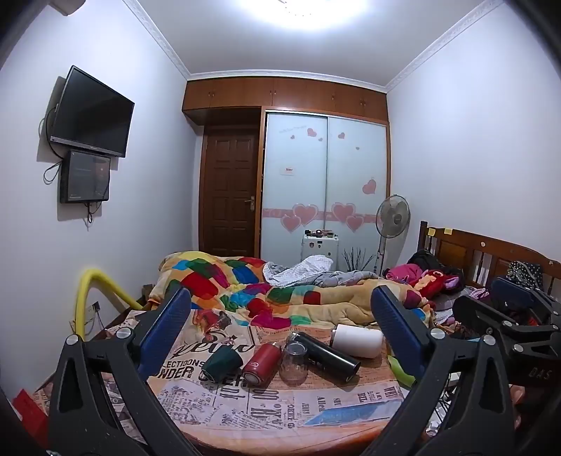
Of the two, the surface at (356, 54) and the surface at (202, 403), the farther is the surface at (356, 54).
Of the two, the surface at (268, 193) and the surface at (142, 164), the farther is the surface at (268, 193).
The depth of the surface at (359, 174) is 2.3 m.
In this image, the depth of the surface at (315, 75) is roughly 2.1 m.
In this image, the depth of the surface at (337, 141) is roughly 2.3 m.
